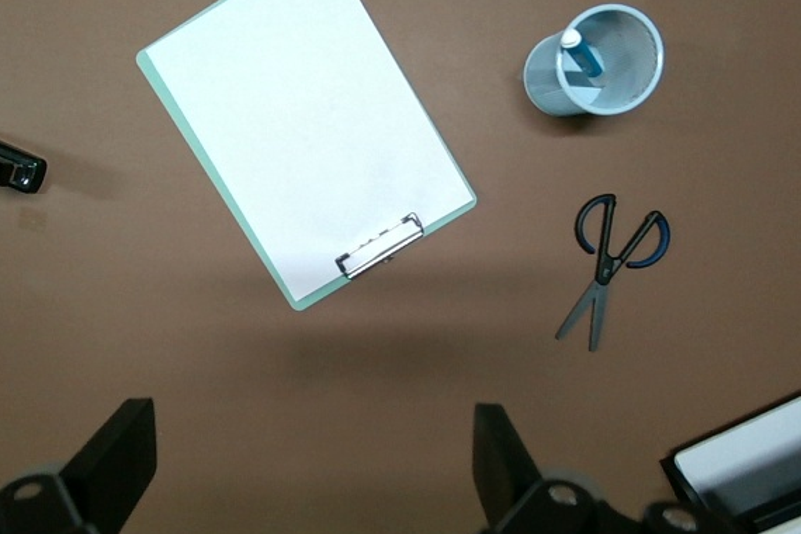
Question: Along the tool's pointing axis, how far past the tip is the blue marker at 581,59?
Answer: I'd say 31.9 centimeters.

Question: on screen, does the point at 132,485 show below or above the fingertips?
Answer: The point at 132,485 appears below the fingertips in the photo.

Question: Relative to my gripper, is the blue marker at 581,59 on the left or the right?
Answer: My answer: right.

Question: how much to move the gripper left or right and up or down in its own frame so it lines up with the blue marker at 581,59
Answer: You'd move 20.8 centimeters right and 16.0 centimeters up.

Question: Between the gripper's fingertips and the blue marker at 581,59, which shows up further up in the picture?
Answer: The blue marker at 581,59 is further up in the picture.

